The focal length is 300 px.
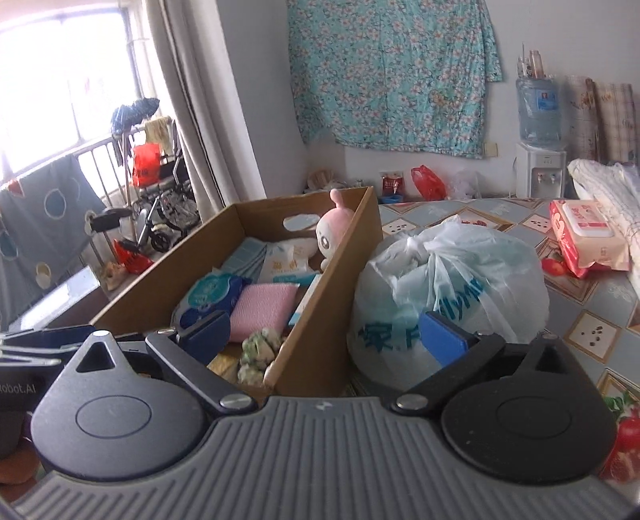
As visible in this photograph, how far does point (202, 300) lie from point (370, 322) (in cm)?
28.4

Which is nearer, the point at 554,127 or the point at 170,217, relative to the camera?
the point at 554,127

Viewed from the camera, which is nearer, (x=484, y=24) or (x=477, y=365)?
(x=477, y=365)

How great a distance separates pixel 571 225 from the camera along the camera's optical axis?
363 millimetres

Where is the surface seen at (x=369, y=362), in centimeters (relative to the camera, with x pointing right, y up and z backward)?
(4.3, -11.2, -28.2)

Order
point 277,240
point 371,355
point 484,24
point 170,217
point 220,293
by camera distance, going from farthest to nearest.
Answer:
point 170,217 > point 484,24 > point 277,240 > point 220,293 > point 371,355

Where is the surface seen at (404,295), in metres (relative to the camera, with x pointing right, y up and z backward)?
(0.071, -0.042, -0.263)

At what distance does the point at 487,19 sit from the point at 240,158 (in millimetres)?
1777

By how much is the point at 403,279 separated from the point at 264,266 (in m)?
0.303

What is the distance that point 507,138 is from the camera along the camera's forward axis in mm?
1426

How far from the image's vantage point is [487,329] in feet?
0.807

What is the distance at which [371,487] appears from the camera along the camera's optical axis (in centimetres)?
3.6

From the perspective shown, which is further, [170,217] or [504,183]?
[170,217]

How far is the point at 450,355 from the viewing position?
9.4cm

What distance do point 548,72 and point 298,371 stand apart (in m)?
2.032

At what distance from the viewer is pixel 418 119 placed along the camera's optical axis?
5.184 feet

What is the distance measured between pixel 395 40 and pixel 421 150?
70.1 centimetres

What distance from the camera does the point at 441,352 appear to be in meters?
0.100

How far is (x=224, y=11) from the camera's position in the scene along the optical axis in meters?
1.262

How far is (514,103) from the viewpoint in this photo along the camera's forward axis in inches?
51.85

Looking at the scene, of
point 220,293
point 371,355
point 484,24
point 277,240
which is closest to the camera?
point 371,355

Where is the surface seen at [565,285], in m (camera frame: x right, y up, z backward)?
(0.350, -0.052, -0.329)

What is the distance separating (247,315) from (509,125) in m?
1.742
